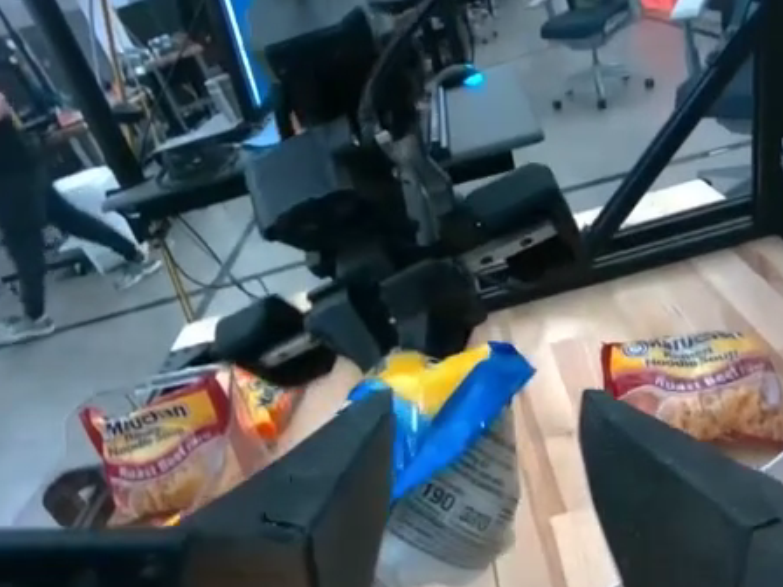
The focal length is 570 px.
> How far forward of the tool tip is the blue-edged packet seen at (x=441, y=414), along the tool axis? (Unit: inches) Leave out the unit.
2.0
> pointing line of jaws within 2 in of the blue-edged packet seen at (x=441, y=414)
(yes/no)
Yes
